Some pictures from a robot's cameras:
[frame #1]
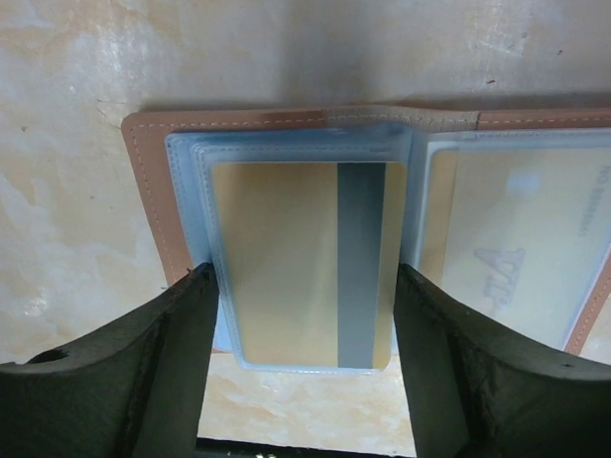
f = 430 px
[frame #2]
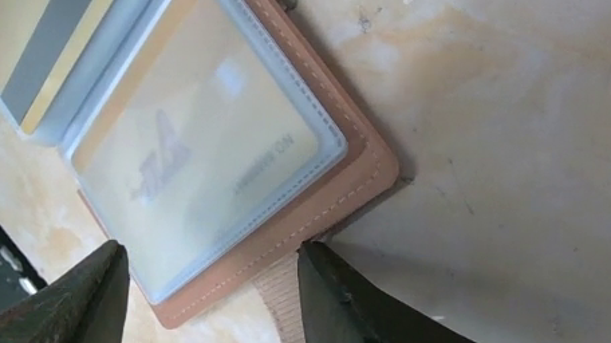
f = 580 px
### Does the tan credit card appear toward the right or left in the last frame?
left

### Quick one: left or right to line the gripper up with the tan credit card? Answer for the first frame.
right

